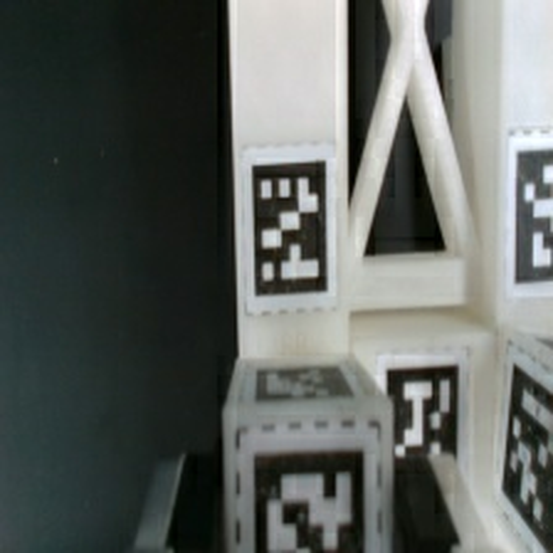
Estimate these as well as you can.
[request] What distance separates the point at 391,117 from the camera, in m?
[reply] 0.109 metres
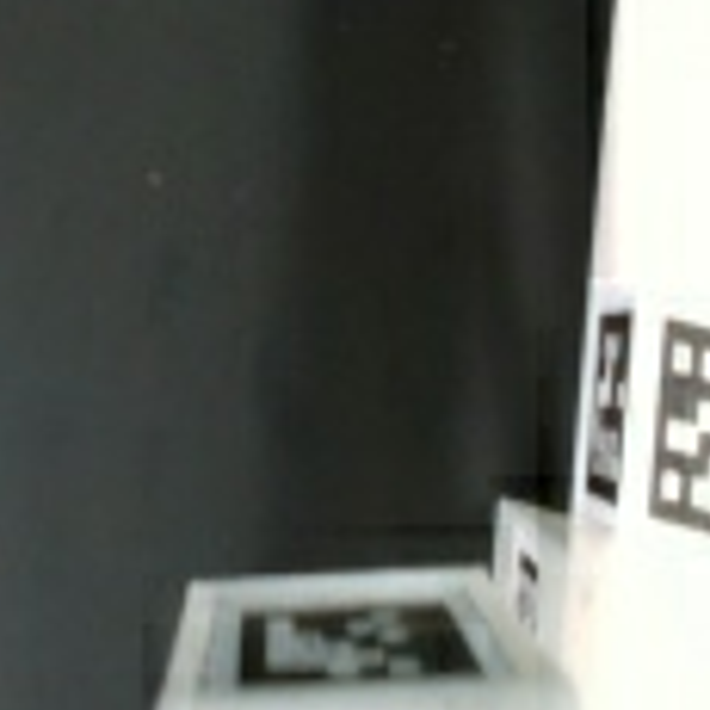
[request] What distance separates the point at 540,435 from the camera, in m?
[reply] 0.272 metres
